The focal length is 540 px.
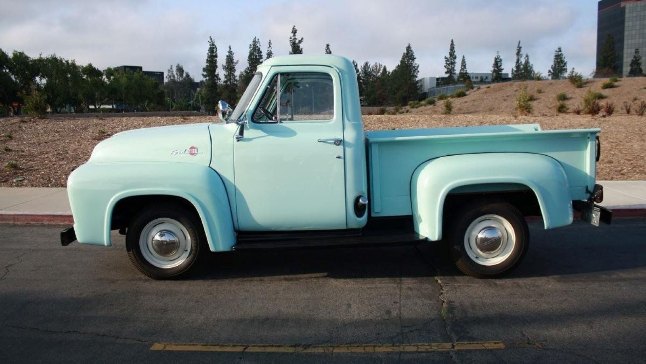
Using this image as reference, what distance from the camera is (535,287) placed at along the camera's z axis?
5.43 meters

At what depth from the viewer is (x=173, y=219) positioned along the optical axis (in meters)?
5.44

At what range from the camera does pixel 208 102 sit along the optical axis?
3809cm

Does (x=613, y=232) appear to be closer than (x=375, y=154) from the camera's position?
No

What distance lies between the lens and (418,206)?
5402mm

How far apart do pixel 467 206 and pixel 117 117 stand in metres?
17.0

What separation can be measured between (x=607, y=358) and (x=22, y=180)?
457 inches

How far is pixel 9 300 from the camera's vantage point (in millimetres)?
5258

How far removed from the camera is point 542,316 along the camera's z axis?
4707 millimetres

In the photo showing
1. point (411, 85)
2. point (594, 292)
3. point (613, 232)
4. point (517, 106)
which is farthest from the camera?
point (411, 85)

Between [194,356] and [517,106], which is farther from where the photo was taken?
[517,106]

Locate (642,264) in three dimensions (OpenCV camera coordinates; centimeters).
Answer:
(369, 95, 617)

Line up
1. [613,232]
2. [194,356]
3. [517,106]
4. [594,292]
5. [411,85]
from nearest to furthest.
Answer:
[194,356]
[594,292]
[613,232]
[517,106]
[411,85]

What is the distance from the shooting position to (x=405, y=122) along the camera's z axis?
1744 cm

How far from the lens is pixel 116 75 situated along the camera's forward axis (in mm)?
59125

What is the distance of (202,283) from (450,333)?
2673 mm

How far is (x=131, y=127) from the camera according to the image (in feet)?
54.6

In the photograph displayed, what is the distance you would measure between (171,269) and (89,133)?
1198 centimetres

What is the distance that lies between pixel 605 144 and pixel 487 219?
10.2 meters

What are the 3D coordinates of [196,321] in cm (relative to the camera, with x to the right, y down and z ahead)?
(-112, 123, 472)

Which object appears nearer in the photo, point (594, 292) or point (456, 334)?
point (456, 334)

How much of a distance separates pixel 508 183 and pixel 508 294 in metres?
1.09

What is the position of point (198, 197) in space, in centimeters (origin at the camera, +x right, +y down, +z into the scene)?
(-120, 15, 519)
